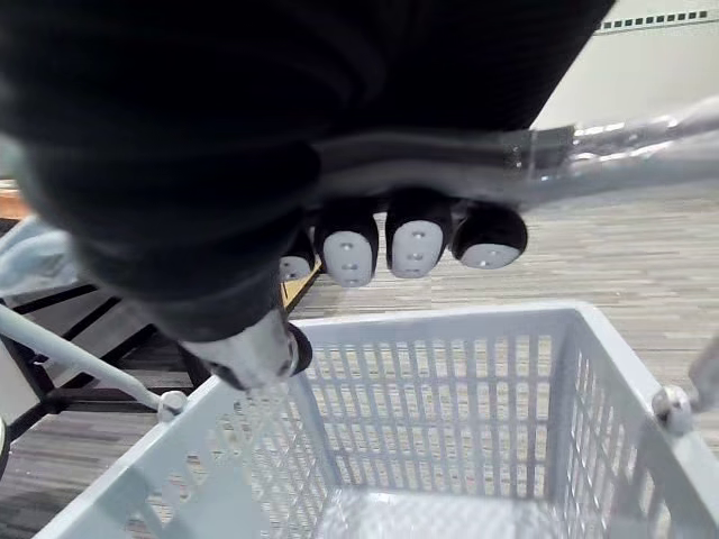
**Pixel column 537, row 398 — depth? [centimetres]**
27.4 cm.

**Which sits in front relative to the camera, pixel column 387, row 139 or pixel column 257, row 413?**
Pixel column 387, row 139.

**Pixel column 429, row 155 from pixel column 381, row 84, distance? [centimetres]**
1.9 cm.

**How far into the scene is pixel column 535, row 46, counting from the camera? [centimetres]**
6.0 cm.

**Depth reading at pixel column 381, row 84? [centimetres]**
6.5 cm.

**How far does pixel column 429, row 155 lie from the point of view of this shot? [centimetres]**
7.6 cm.

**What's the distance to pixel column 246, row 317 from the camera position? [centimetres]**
7.6 cm.

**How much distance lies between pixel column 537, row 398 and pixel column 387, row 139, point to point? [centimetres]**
27.5 cm.

